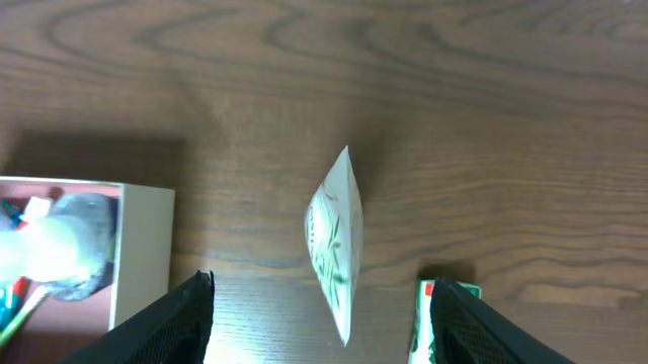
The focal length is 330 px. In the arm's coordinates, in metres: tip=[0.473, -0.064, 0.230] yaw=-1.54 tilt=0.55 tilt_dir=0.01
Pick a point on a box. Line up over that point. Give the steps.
Box: pixel (66, 325)
Spot straight below the gripper: (319, 243)
Error right in the image: about -0.252 m
Error up in the image: about -0.081 m
Image right, in the arm's axes = (cos(yaw), sin(yaw)) = (cos(-1.54), sin(-1.54)) = (0.031, -1.000)
Image up, in the arm's axes = (-sin(yaw), cos(yaw)) = (1.000, 0.031)
Move = error right * image right + error up * image up = -0.252 * (0.031, -1.000) + (-0.081) * (1.000, 0.031) = (-0.089, 0.249) m
Target = tip + move = (0.473, -0.064) + (-0.089, 0.249) = (0.384, 0.185) m
Length of the move = sqrt((-0.089)^2 + 0.249^2) = 0.264 m
Lined up before the move (within 0.02 m)? 0.264 >= 0.02, so no
